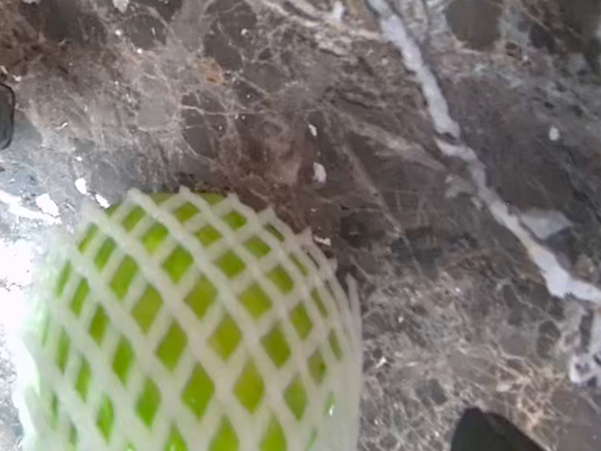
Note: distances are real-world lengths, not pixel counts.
Prompt: Tell me the distance between point [524, 383] and point [535, 450]. Tell me briefly.
Response: Best guess: 99 millimetres.

Prompt: Tell me how far into the scene point [469, 13] sits, measured from the camera. Tell me briefly.
Response: Roughly 164 millimetres from the viewpoint.

Prompt: Depth difference? point [383, 401] vs. point [535, 450]. Tell me briefly.
Response: It's 91 millimetres deeper.

